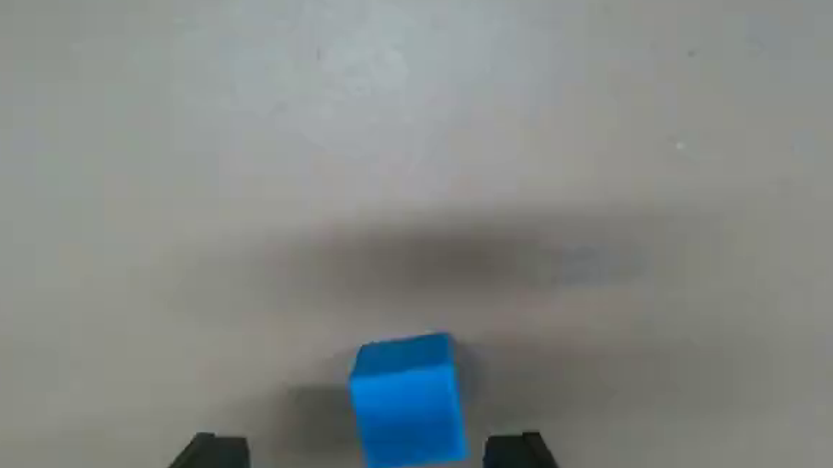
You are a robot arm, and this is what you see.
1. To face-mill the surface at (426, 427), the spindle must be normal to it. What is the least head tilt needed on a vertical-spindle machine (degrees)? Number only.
4
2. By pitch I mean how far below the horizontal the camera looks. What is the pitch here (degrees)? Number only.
82
